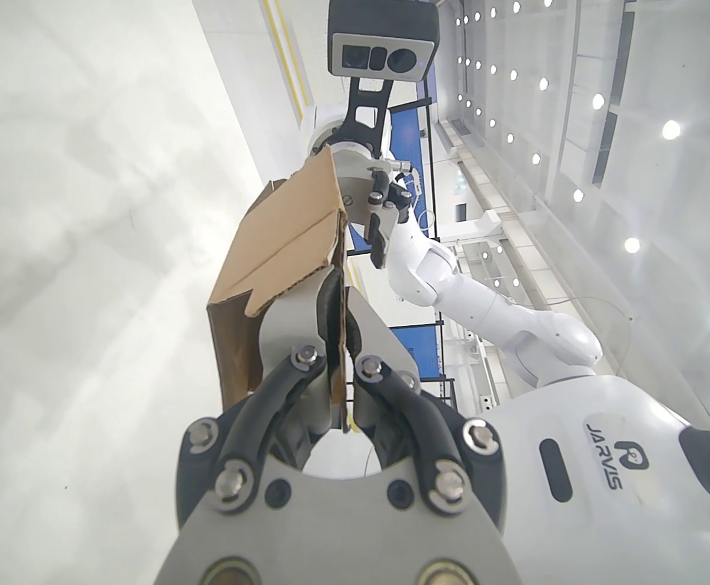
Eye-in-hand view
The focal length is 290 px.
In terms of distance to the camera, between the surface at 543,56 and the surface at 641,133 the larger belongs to the surface at 543,56.
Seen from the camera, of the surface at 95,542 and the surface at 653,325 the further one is the surface at 653,325.
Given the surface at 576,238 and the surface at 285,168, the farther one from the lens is the surface at 576,238.
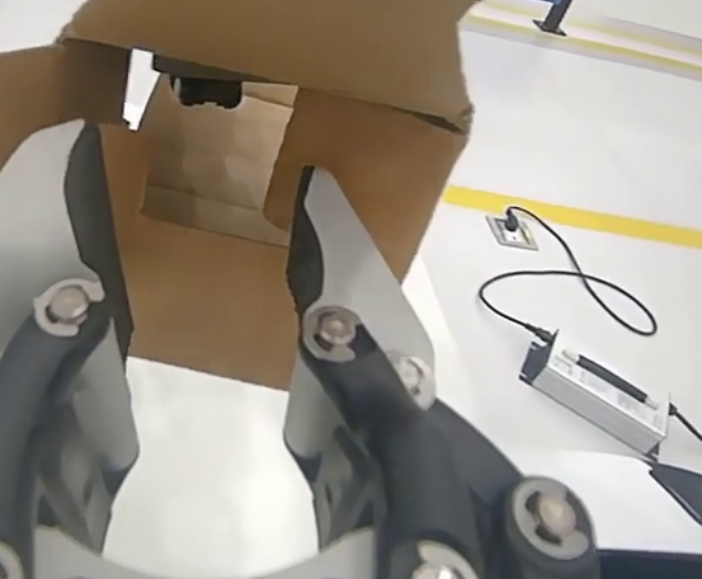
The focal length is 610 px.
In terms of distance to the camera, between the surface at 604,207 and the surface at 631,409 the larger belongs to the surface at 604,207.
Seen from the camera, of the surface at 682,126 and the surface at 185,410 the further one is the surface at 682,126.
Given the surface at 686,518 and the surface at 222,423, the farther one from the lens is the surface at 686,518.
